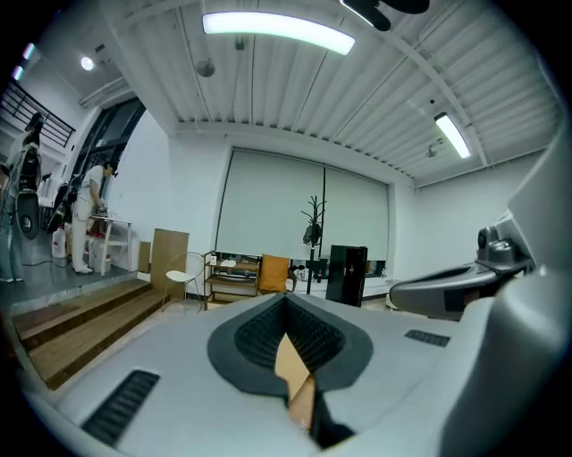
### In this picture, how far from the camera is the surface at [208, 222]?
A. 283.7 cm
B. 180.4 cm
B

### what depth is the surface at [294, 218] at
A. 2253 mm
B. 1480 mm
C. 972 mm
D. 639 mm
A

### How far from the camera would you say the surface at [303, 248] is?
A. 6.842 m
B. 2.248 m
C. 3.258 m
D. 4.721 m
B

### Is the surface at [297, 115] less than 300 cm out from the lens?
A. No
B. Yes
B

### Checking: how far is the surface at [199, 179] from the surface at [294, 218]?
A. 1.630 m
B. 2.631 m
A

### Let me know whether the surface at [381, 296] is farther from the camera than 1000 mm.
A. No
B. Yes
B

